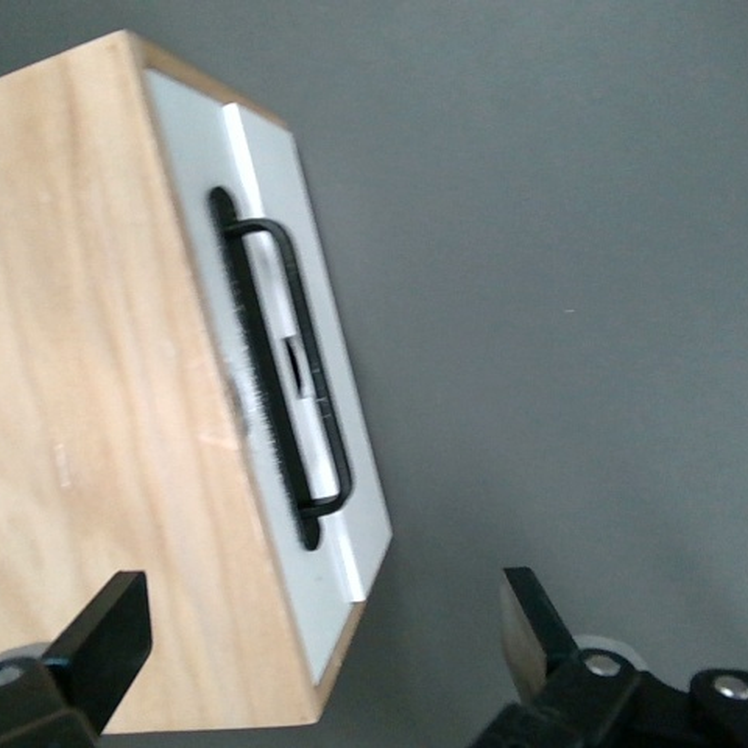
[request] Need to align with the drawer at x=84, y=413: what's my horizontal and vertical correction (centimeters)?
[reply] 13.0 left and 3.4 up
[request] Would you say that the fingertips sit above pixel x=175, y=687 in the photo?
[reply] yes
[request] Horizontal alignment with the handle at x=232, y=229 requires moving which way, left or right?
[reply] left
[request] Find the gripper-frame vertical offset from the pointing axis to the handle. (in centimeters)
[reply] 12.7 up
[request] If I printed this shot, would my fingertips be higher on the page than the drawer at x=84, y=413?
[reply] no
